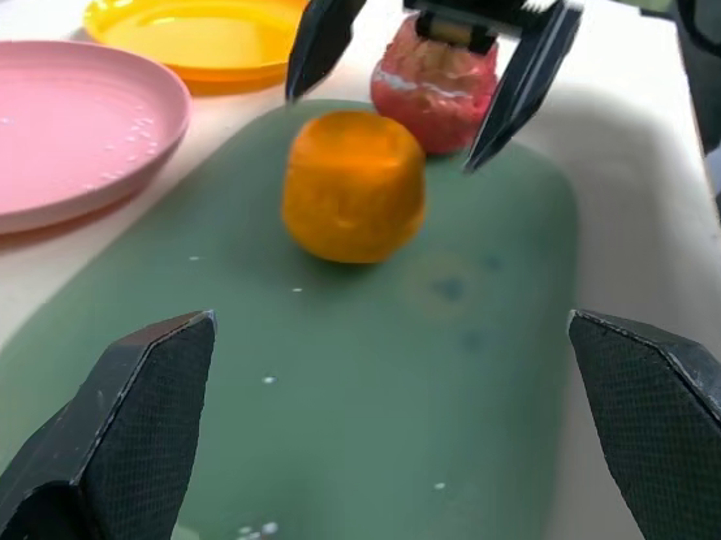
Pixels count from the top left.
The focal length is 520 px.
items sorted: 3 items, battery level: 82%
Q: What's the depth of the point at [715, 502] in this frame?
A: 6.3 cm
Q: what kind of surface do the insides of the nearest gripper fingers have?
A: they have a fine, grid-like texture.
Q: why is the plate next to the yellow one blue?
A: it isn't blue, the plate next to the yellow one is pink.
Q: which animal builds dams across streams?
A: beavers build dams across streams.
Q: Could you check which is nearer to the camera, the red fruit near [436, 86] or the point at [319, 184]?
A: The point at [319, 184]
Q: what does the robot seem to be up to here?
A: it looks like grippers are being used to handle the roundish objects on the table.
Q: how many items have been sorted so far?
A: 3 items
